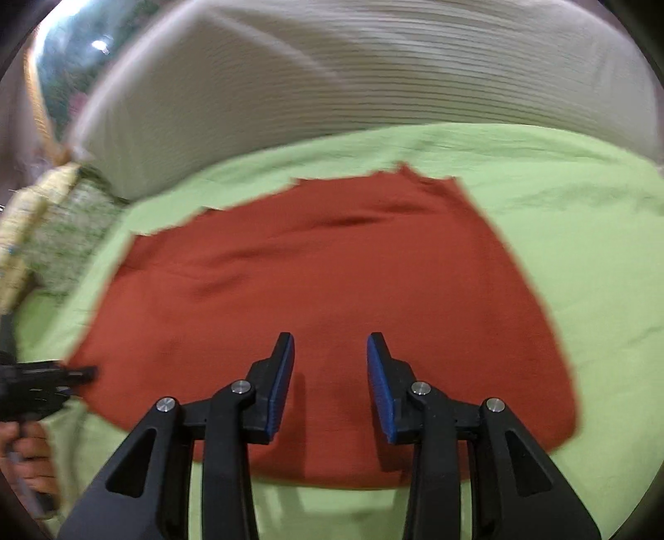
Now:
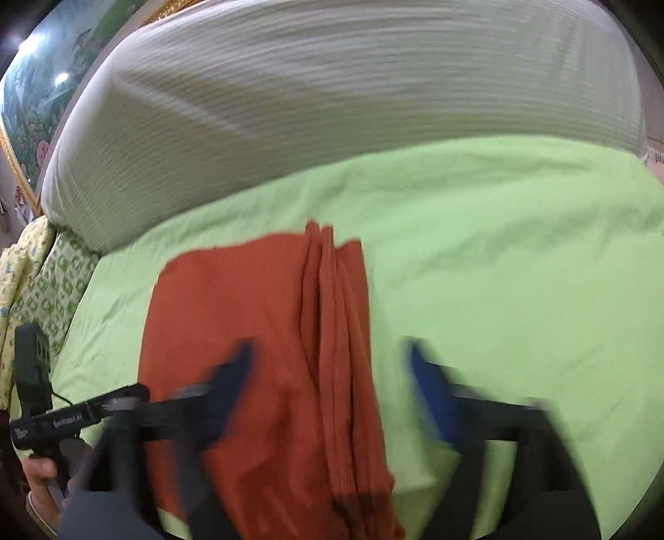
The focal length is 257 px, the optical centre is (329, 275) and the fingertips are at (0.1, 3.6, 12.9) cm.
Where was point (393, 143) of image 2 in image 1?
[468, 117]
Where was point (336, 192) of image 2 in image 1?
[425, 145]
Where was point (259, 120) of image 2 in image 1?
[361, 74]
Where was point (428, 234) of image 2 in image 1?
[513, 183]
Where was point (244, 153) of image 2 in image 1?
[337, 101]
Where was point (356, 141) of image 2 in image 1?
[439, 109]
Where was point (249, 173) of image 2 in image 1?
[336, 121]
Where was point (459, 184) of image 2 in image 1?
[526, 155]
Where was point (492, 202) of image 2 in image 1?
[555, 170]
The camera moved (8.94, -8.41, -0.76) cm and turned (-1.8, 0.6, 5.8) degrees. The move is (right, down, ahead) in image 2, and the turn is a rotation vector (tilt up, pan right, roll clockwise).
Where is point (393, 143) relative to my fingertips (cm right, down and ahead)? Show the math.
In image 1: (468, 117)
Lens distortion: too large to triangulate
Depth by eye ≈ 25.6 cm
Right of the camera ≈ 7.3 cm
Down from the camera ≈ -14.9 cm
From the fingertips = (right, down, depth) - fingertips = (7.3, -14.9, 25.6) - (0.1, 3.6, 12.9) = (7.2, -18.5, 12.7) cm
If I closed now, would that point be between the fingertips? no
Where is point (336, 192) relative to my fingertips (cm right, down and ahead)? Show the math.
In image 1: (425, 145)
Lens distortion: too large to triangulate
Depth by eye ≈ 27.0 cm
Right of the camera ≈ 0.8 cm
Down from the camera ≈ -9.1 cm
From the fingertips = (right, down, depth) - fingertips = (0.8, -9.1, 27.0) - (0.1, 3.6, 12.9) = (0.7, -12.7, 14.1) cm
If I closed now, would that point be between the fingertips? no
